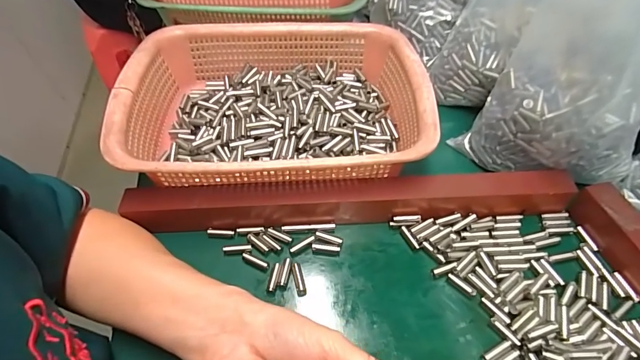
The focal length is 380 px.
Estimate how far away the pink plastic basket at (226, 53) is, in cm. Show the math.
Edges: (105, 108), (435, 95)
Real size ≈ 34.2 cm
Size in pixels = sqrt((435 - 105)^2 + (108 - 95)^2) = 330 px
Distance = focal length * real size / size in pixels = 380 * 34.2 / 330 = 39.4 cm
